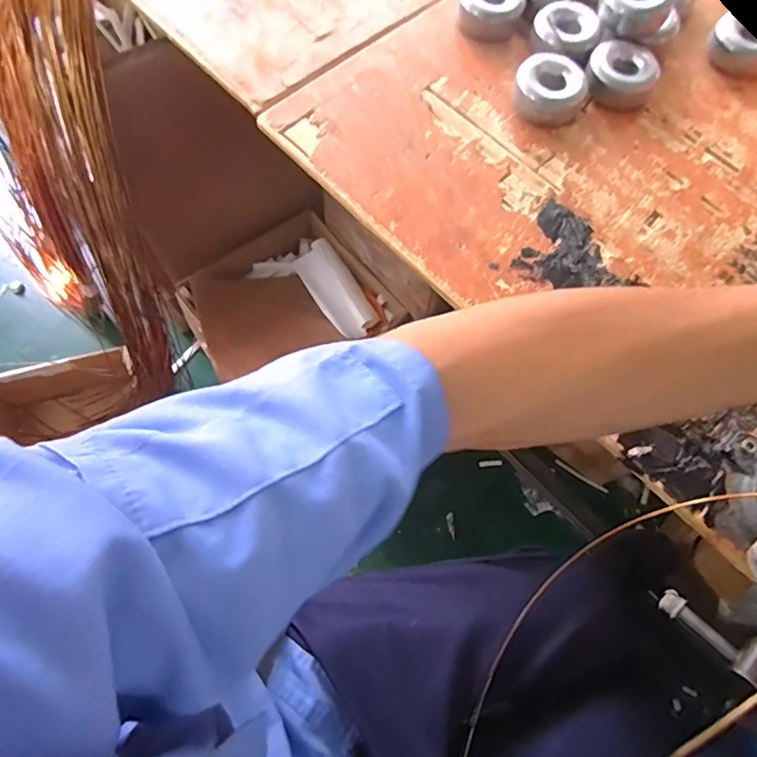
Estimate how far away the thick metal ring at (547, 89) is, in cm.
55.0
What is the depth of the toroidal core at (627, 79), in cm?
56.5
